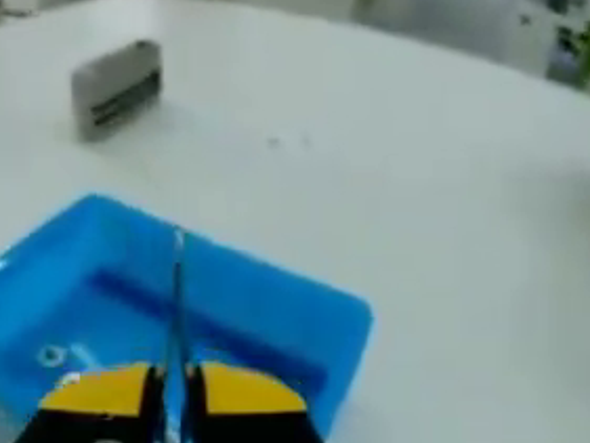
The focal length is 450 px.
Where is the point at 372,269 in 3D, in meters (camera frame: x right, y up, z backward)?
(0.054, -0.034, -0.305)

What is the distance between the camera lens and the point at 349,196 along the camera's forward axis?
0.370 m

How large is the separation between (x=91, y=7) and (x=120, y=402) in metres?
0.992

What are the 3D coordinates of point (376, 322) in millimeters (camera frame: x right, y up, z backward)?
(52, -62, -268)

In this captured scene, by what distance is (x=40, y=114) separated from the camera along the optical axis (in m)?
0.408

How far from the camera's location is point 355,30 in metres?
0.837

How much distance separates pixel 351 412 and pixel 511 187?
0.992 ft

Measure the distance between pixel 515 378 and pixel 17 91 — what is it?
0.580 meters

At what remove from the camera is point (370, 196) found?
375mm

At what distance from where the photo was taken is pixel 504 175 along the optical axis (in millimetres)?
438

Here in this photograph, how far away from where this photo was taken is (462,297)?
294 mm

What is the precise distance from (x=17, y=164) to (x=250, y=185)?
20.7 centimetres

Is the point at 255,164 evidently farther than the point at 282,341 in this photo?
Yes

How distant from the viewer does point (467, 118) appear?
54.4cm

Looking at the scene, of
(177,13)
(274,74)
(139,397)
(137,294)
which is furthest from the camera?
(177,13)

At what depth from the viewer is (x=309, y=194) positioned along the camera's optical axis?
1.197ft

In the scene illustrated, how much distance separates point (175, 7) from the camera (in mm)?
860

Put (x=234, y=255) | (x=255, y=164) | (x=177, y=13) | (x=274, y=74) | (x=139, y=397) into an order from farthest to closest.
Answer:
(x=177, y=13) → (x=274, y=74) → (x=255, y=164) → (x=234, y=255) → (x=139, y=397)

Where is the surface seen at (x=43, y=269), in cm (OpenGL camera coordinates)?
(-13.2, -3.0, -21.2)

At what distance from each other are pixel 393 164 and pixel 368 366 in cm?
22.8

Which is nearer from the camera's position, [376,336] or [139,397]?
[139,397]

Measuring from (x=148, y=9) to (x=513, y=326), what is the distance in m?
0.890

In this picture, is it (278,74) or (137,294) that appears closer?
(137,294)
